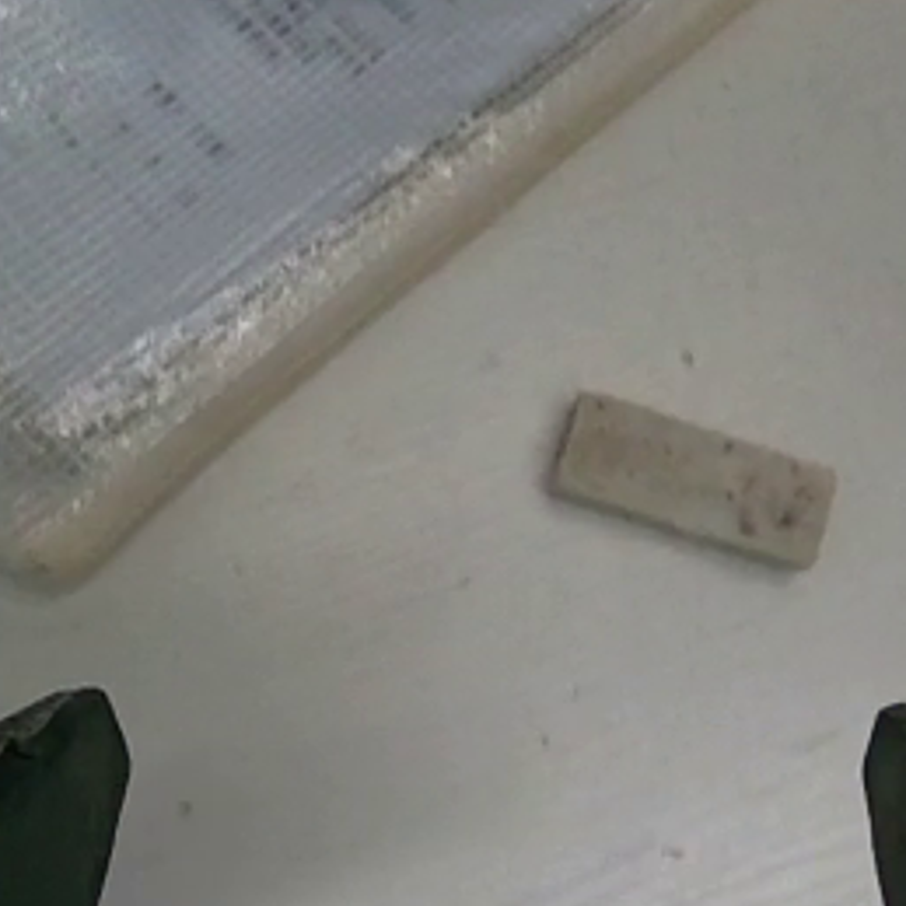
Along its longest axis, the small pale beige block at (627,459) measures 0.05 m.
The small pale beige block at (627,459) is roughly 0.02 m across.
